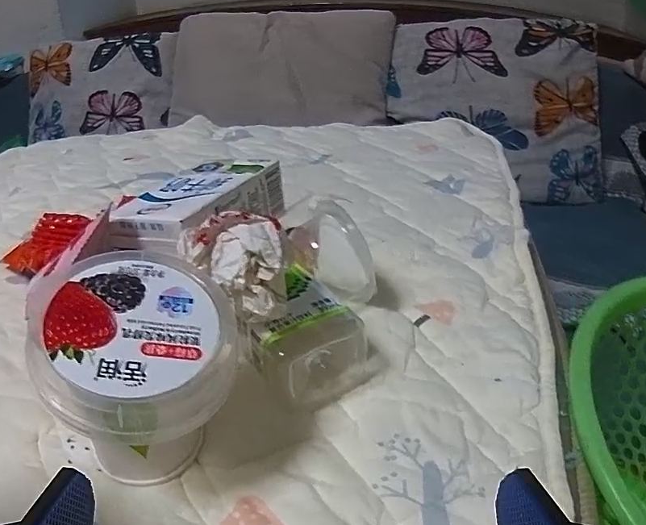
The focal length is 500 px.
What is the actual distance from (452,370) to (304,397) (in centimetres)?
8.8

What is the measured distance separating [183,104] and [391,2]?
0.806 m

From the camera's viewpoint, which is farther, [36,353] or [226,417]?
[226,417]

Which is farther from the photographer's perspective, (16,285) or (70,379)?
(16,285)

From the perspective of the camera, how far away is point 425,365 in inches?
10.94

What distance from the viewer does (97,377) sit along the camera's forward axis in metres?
0.165

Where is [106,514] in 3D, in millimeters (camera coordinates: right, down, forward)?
(-103, 117, 197)

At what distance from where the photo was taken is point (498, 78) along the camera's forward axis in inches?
43.17

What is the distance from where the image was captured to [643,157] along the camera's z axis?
3.627ft

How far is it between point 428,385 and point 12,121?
1.758 metres

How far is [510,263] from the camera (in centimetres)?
35.6

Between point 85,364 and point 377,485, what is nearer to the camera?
point 85,364

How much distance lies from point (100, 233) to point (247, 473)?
149 millimetres

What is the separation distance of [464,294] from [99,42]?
1.317 meters

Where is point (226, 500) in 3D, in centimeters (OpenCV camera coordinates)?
(-4.4, 10.9, 20.7)

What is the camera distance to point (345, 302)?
1.075 ft

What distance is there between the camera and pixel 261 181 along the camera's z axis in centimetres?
31.5

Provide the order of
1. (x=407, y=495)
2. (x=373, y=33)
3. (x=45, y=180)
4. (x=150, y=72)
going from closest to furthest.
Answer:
(x=407, y=495)
(x=45, y=180)
(x=373, y=33)
(x=150, y=72)

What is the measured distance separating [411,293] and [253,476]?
0.169 metres

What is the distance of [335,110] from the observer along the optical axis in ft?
3.879

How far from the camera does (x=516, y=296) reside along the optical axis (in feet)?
1.094

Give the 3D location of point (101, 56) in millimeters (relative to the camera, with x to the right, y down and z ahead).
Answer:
(-604, -598, 1215)

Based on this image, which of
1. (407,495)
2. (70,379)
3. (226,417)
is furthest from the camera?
(226,417)
